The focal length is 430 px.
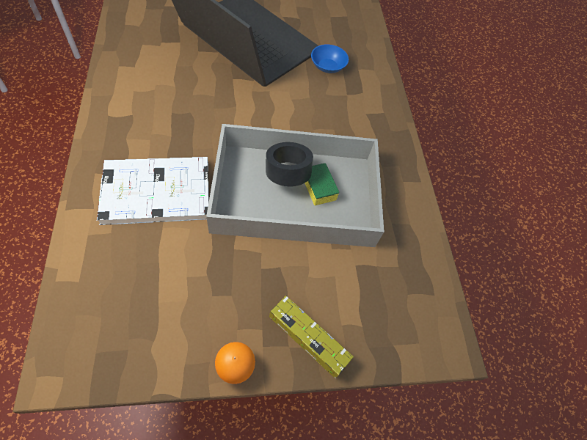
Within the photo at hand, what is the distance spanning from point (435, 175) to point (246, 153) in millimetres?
1239

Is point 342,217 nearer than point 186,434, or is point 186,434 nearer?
point 342,217

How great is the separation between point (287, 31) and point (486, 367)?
137.9 cm

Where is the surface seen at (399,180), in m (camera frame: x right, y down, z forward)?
(0.270, -0.102, 1.093)

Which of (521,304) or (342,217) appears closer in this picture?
(342,217)

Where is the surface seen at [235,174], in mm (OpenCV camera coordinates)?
(-141, -110, 1049)

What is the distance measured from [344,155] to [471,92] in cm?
159.7

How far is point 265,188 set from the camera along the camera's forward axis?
3.401 feet

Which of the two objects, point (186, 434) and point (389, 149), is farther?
point (186, 434)

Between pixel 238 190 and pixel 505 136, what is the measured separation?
5.716 feet

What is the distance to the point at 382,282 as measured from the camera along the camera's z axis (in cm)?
94.6

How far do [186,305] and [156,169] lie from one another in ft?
1.116

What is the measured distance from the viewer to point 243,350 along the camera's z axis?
0.783 meters

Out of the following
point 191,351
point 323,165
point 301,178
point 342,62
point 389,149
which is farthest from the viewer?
point 342,62

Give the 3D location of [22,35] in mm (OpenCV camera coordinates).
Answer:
(-1414, -962, 2238)

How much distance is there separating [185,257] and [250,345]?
0.237 meters

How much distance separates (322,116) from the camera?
1175 mm

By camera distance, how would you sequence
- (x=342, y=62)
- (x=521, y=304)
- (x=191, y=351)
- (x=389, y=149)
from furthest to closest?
(x=521, y=304) → (x=342, y=62) → (x=389, y=149) → (x=191, y=351)

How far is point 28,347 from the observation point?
0.810 m

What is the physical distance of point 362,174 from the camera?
108.7cm

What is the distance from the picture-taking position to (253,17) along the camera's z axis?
1340mm

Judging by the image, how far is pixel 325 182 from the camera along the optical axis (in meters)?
1.019

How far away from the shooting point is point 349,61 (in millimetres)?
1300
